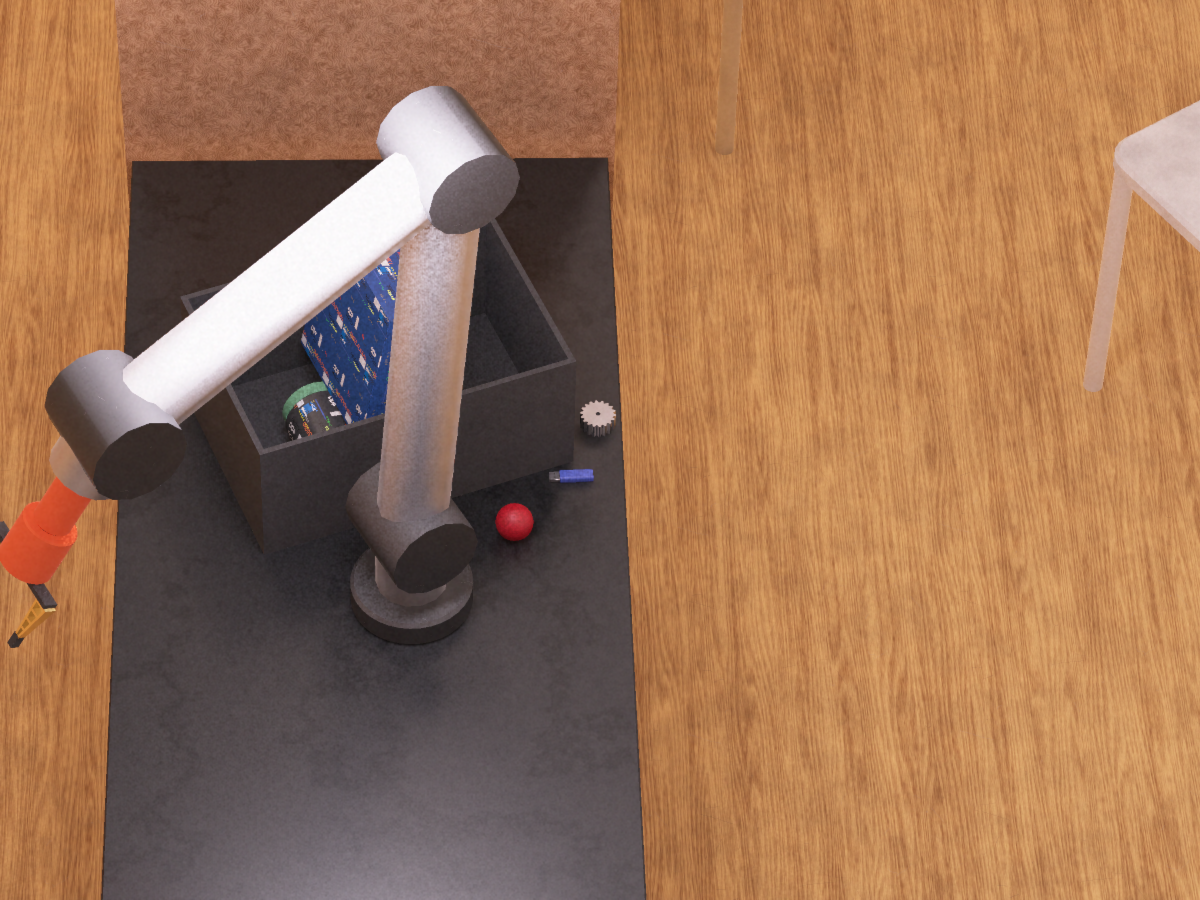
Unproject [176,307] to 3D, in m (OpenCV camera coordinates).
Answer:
(-0.502, -0.169, 5.642)

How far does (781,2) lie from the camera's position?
7.26 metres

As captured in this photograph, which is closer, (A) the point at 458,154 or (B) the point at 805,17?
(A) the point at 458,154

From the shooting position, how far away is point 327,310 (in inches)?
214.21

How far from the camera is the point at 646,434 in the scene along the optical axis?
6.67m

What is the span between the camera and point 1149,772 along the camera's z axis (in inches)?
247.60

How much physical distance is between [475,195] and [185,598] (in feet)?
2.45

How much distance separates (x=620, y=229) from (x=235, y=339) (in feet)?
7.13

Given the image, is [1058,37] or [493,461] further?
[1058,37]

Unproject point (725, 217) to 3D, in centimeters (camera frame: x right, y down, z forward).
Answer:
(18.3, -33.9, 695.2)

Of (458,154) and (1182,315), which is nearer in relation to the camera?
(458,154)

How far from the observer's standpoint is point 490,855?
5.12m

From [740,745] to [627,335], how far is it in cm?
75.3

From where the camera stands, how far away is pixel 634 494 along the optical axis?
6.59 meters

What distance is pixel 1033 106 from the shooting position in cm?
712.2

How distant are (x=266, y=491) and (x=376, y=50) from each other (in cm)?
67.9

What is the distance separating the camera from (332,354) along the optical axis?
5.43 m
